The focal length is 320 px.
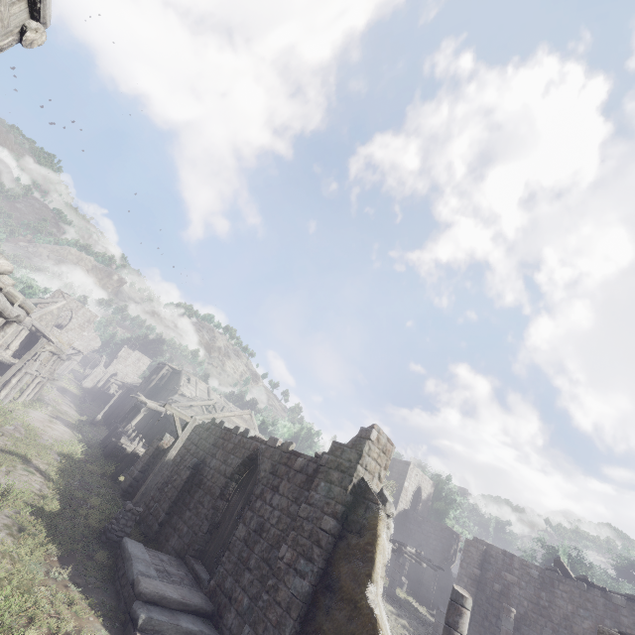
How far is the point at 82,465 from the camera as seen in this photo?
59.4 feet

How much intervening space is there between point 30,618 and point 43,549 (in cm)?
227

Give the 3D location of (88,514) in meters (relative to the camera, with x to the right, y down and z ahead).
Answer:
(-8.77, 7.56, 12.18)

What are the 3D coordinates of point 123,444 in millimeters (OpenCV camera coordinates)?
(-12696, 8345, 20781)

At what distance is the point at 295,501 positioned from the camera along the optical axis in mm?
9695

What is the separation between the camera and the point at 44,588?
7371 millimetres

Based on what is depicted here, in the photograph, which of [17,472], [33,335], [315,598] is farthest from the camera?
[33,335]

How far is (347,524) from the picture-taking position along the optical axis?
8125mm

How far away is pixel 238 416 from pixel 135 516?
50.4 feet

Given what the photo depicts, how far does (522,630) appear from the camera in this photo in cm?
1836

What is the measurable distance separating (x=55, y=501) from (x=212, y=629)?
7.43 metres

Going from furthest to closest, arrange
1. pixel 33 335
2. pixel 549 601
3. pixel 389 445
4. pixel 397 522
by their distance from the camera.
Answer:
1. pixel 397 522
2. pixel 33 335
3. pixel 549 601
4. pixel 389 445

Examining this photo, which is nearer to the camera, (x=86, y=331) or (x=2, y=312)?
(x=2, y=312)

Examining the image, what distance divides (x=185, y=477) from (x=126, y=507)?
2.83 meters

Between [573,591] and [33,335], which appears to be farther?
[33,335]

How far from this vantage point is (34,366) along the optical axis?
79.2 feet

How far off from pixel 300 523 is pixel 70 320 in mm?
48107

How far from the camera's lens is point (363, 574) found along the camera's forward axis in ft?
23.1

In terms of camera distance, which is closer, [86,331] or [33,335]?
[33,335]

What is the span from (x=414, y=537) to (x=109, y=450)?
28893 millimetres

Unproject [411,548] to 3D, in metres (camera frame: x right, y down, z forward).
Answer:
(6.48, 15.95, 21.95)

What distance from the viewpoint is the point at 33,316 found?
25781 mm

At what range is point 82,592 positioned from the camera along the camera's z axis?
26.2 feet
